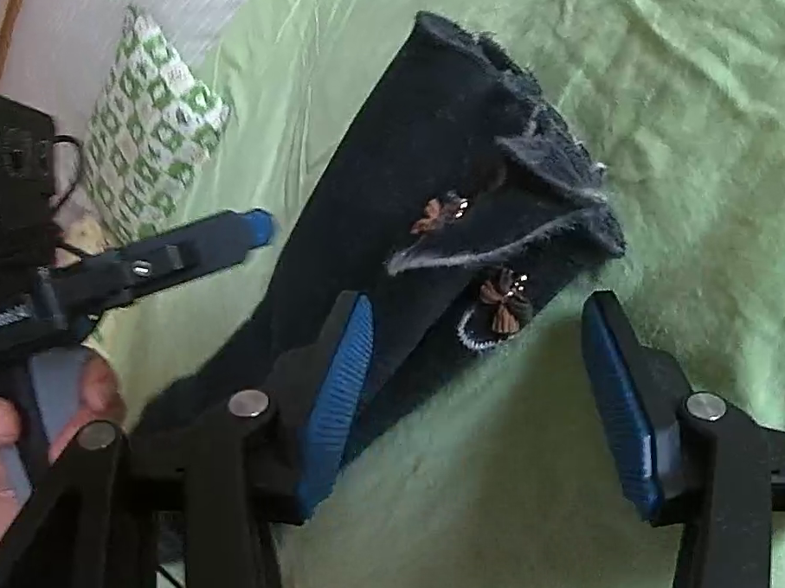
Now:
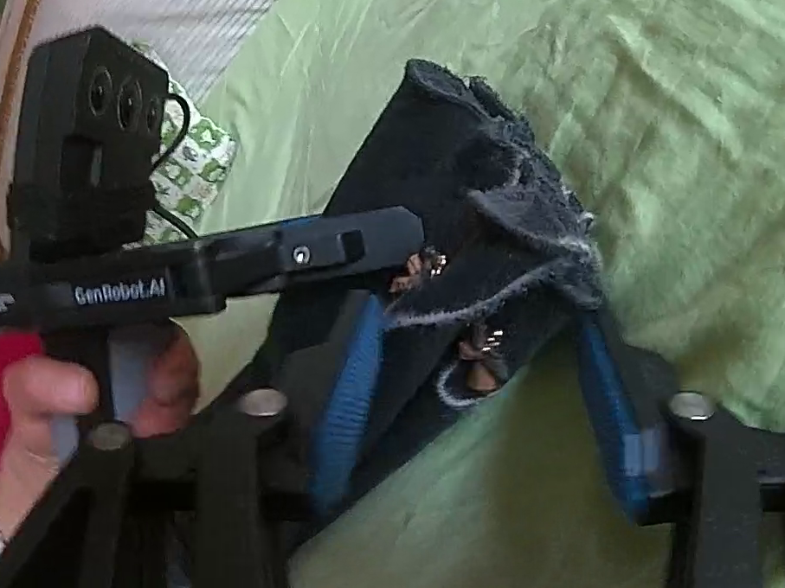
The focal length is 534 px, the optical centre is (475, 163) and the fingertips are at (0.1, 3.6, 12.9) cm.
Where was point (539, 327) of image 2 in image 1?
[556, 266]
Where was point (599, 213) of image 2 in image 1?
[611, 163]
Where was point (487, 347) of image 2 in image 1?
[513, 291]
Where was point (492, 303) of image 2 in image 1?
[516, 248]
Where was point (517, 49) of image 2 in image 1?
[526, 13]
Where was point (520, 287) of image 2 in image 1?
[543, 234]
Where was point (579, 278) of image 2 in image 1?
[600, 226]
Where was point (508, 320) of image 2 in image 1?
[531, 266]
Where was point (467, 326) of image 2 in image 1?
[491, 269]
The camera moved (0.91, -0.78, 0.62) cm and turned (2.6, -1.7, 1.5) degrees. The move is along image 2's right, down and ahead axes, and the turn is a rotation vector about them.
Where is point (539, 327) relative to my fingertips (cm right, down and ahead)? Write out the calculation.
In image 1: (556, 266)
Lens distortion: too large to triangulate
Depth ≈ 11.7 cm
Right of the camera = (x - centre x) × depth / focal length = (539 - 475) × 11.7 / 534 = 1.4 cm
Down from the camera = (y - centre y) × depth / focal length = (327 - 163) × 11.7 / 534 = 3.6 cm
From the fingertips = (right, down, depth) - fingertips = (1.4, 3.6, 11.7) - (0.1, 3.6, 12.9) = (1.3, 0.0, -1.2) cm
Between the fingers? yes
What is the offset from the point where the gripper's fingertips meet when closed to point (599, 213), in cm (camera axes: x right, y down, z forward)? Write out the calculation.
In image 1: (611, 163)
Lens distortion: small
With the camera's turn undone = (611, 163) rotated by (-2.6, 1.7, -1.5) degrees = (628, 184)
Disparity in x = 628 - 599 = 29 px
Pixels from centre = 628 - 475 = 153 px
Depth = (focal length × move right - pixels from centre × move ahead) / disparity = (534 × 0.91 - 153 × 0.62) / 29 = (485.94 - 94.86) / 29 = 391.08 / 29 = 13.5 cm
Right of the camera = (x - centre x) × depth / focal length = (599 - 475) × 13.5 / 534 = 3.1 cm
Down from the camera = (y - centre y) × depth / focal length = (213 - 163) × 13.5 / 534 = 1.3 cm
From the fingertips = (right, down, depth) - fingertips = (3.1, 1.3, 13.5) - (0.1, 3.6, 12.9) = (3.0, -2.3, 0.6) cm
Between the fingers? no
